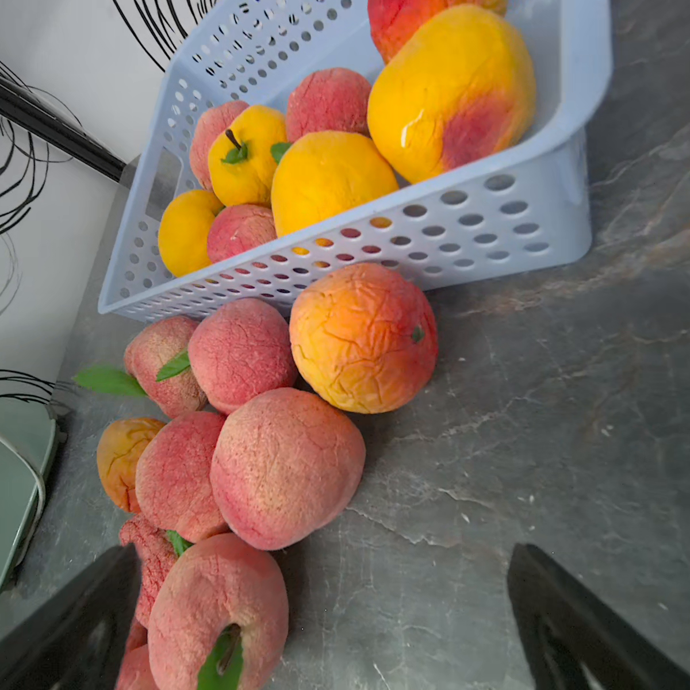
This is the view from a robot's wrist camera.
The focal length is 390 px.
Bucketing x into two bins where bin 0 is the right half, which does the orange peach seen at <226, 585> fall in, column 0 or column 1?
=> Column 1.
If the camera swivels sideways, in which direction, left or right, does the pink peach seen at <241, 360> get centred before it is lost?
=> Left.
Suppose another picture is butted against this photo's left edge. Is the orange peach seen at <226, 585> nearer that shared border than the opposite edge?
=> Yes.
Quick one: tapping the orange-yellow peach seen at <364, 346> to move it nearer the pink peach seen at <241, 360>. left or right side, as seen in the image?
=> Right.
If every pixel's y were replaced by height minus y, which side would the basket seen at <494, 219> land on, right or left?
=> Right.
